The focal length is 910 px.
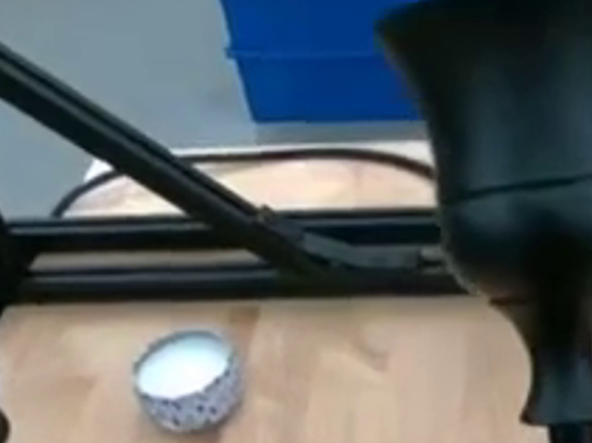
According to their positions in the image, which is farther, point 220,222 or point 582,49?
point 220,222

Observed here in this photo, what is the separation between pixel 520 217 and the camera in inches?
3.62

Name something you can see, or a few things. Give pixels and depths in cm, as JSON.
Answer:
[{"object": "candle stick holder", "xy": [542, 119], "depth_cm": 9.2}]

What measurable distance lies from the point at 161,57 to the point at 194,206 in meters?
2.310

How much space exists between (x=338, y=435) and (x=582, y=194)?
45.5 centimetres

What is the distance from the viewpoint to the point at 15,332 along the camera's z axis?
2.179 feet

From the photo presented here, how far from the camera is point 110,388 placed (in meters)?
0.599

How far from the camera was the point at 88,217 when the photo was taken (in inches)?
28.86

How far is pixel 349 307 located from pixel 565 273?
0.526m

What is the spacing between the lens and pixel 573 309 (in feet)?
0.306

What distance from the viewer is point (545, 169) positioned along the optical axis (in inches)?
3.60

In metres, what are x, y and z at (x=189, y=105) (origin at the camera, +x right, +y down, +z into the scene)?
(-0.268, -0.304, 2.602)

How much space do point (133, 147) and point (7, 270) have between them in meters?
0.157

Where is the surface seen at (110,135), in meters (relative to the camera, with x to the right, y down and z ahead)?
(-0.105, -0.048, 0.581)

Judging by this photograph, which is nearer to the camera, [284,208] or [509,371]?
[509,371]

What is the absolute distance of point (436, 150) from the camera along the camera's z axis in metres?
0.102

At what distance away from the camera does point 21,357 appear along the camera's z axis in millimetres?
641

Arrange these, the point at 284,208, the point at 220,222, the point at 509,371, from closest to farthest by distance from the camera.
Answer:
the point at 509,371
the point at 220,222
the point at 284,208
